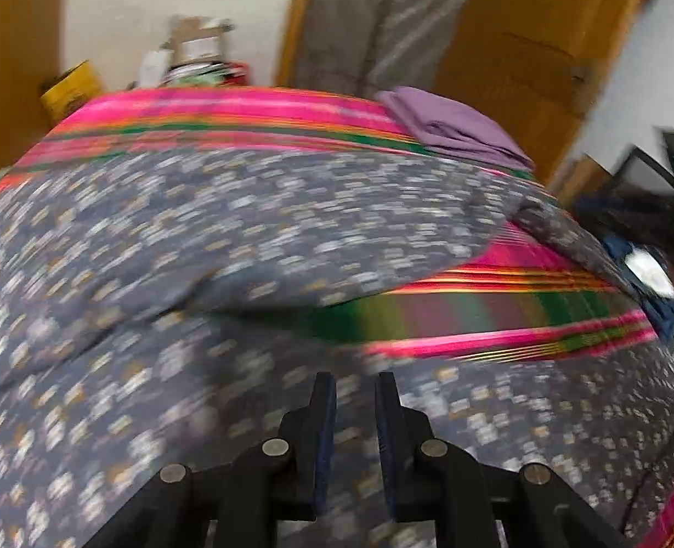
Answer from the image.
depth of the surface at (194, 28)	867 mm
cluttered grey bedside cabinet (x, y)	not found
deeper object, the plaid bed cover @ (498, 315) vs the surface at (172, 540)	the plaid bed cover @ (498, 315)
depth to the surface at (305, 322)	185 mm
